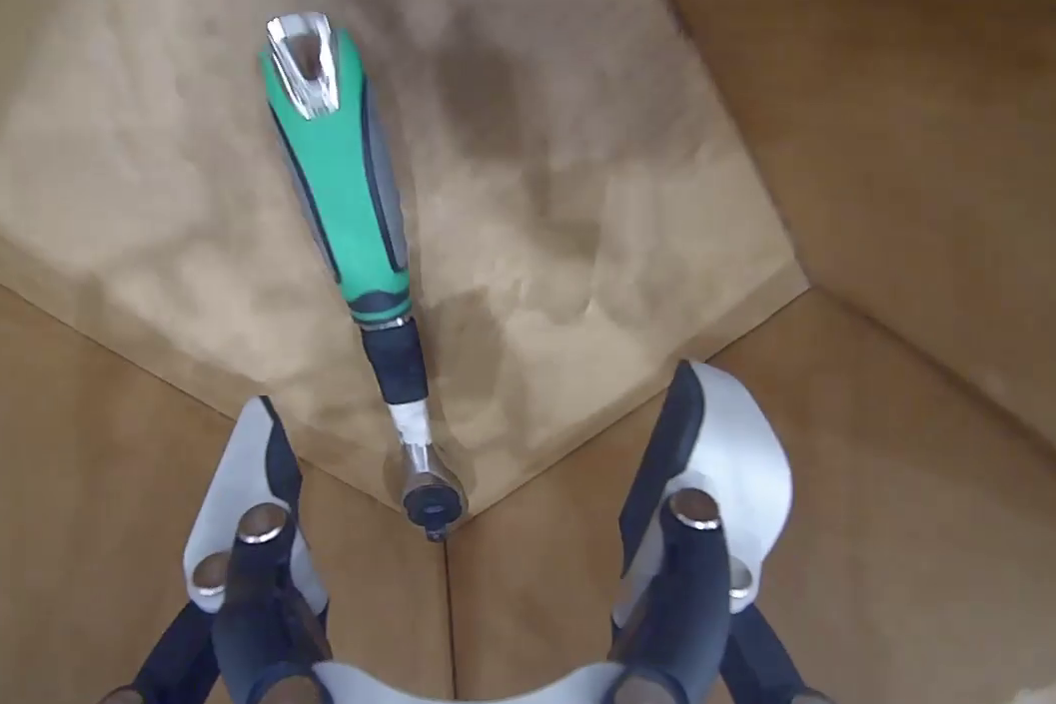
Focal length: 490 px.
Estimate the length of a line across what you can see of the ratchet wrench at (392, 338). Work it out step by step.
Physical size ≈ 20.0 cm
Edges: (295, 14), (449, 528)
Size in the image = √((449 - 295)² + (528 - 14)²) = 537 px
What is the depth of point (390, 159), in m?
0.153
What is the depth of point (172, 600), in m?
0.146
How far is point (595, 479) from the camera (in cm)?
21.7
